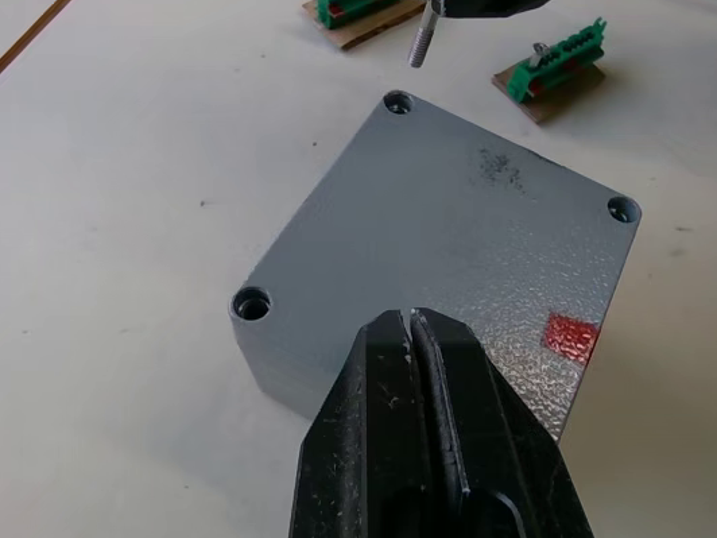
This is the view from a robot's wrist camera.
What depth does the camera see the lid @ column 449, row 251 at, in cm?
11.7cm from the camera.

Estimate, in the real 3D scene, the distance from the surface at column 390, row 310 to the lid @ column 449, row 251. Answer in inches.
Somewhere around 0.9in.

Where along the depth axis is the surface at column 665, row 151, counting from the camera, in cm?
It's roughly 21.4cm from the lens.

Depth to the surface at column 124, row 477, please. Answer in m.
It's 0.141m away.

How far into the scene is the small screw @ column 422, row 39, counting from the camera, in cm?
Somewhere near 15.5cm.

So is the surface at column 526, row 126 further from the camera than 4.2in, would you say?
Yes.

